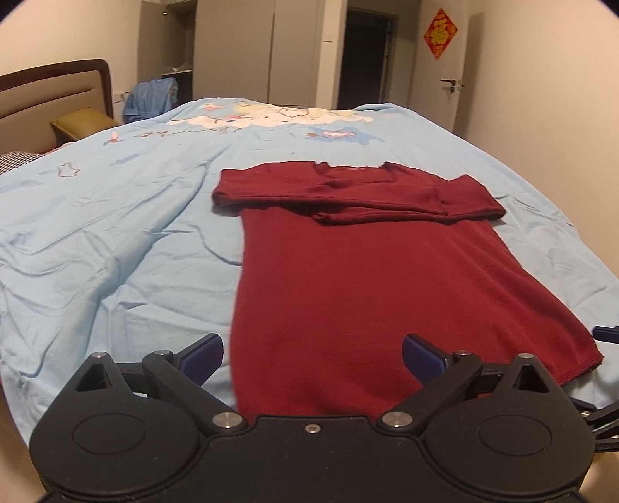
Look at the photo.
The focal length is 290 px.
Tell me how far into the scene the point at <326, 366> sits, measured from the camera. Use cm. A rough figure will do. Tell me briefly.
The camera is separated from the point at <326, 366> by 20cm.

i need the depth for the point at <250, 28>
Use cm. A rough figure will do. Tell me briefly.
From the viewpoint of this photo, the point at <250, 28> is 208cm away.

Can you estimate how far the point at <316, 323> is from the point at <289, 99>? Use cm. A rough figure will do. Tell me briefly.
Taking depth into account, the point at <289, 99> and the point at <316, 323> are 289cm apart.

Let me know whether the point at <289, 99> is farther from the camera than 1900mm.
yes

